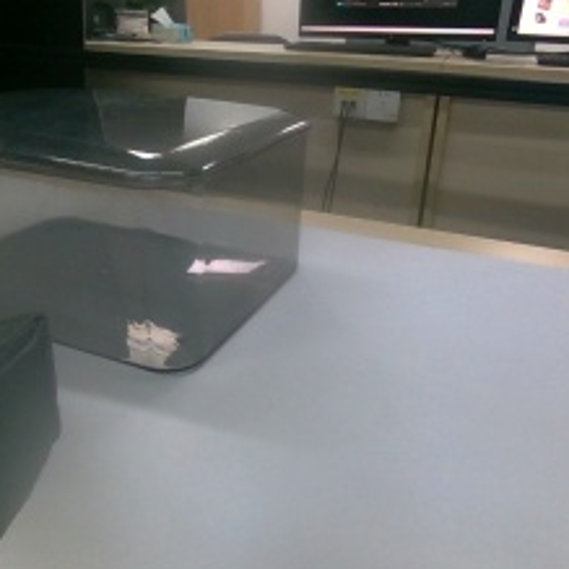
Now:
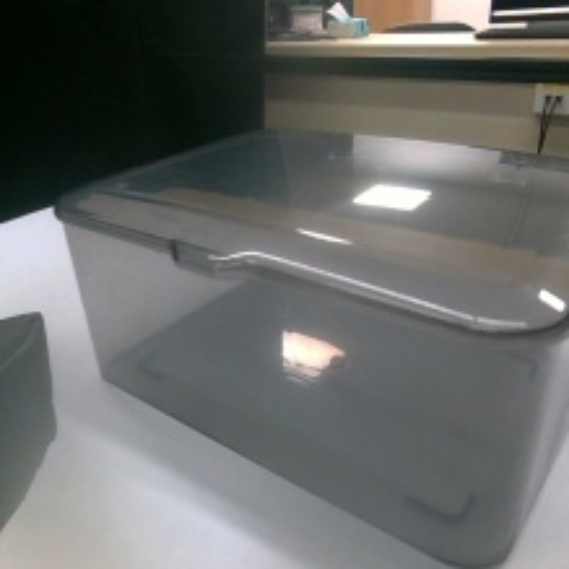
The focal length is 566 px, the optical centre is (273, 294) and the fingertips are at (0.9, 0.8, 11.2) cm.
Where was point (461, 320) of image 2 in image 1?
[120, 173]
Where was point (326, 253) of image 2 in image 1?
[49, 145]
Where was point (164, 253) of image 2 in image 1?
out of view
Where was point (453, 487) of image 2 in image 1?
[156, 316]
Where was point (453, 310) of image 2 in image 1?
[117, 168]
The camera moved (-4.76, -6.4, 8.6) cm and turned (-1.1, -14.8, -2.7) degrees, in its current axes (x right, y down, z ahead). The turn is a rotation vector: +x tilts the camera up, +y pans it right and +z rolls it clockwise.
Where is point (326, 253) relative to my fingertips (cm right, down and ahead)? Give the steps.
In image 1: (49, 145)
Lens distortion: small
With the camera's turn undone = (49, 145) rotated by (1.1, 14.8, 2.7) degrees = (212, 136)
Shift in y = 136 - 253 = -117 px
Pixels from centre = 136 - 294 = -158 px
Depth = (focal length * move down - pixels from centre * move ahead) / shift = (566 * (-6.4) - (-158) * 8.6) / (-117) = (-3622.4 - (-1358.8)) / (-117) = -2263.6 / (-117) = 19.3 cm
Right of the camera = (x - centre x) * depth / focal length = (326 - 273) * 19.3 / 566 = 1.8 cm
Down from the camera = (y - centre y) * depth / focal length = (253 - 294) * 19.3 / 566 = -1.4 cm
From the fingertips = (right, down, depth) - fingertips = (1.8, -1.4, 19.3) - (0.9, 0.8, 11.2) = (0.9, -2.2, 8.1) cm
Between the fingers? no
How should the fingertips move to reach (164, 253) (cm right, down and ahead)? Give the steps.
In image 1: out of view, so can't triangulate
Estimated depth: about 22.7 cm
Right of the camera = (x - centre x) * depth / focal length = (164 - 273) * 22.7 / 566 = -4.4 cm
Down from the camera = (y - centre y) * depth / focal length = (253 - 294) * 22.7 / 566 = -1.6 cm
From the fingertips = (right, down, depth) - fingertips = (-4.4, -1.6, 22.7) - (0.9, 0.8, 11.2) = (-5.3, -2.4, 11.5) cm
Between the fingers? no
